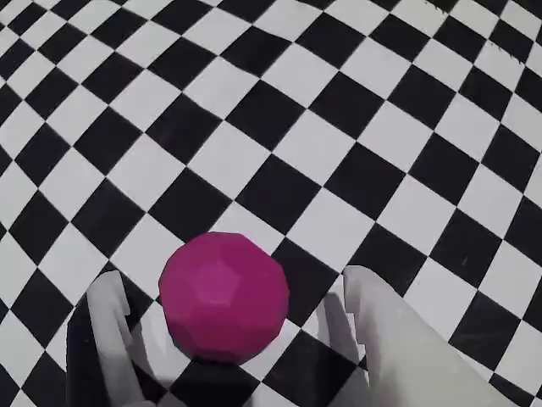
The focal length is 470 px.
1. please estimate depth for the faceted magenta-pink plastic ball
Measure in cm.
10.2
2. Quick check: width of the faceted magenta-pink plastic ball, in cm?
3.2
